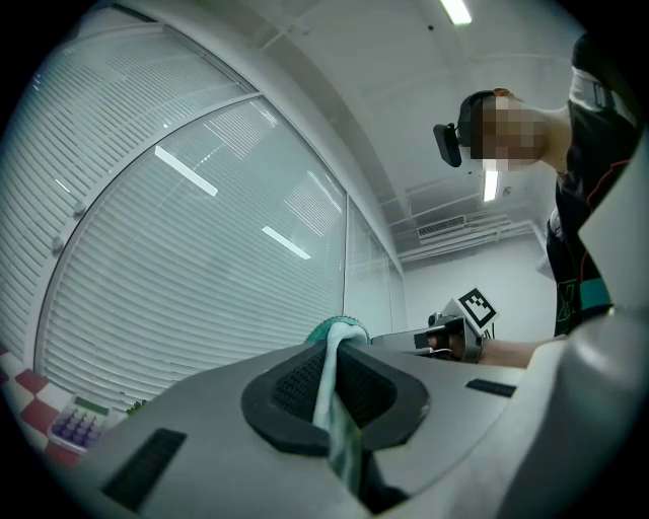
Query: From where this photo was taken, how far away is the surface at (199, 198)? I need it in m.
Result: 0.386 m
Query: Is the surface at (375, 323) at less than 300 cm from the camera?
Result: yes
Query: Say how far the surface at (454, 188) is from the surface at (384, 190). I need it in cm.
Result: 120.7 cm
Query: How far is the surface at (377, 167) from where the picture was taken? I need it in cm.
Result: 200.5 cm
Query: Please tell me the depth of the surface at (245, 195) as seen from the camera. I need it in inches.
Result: 21.1 in
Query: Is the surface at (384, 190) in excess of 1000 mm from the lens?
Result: yes
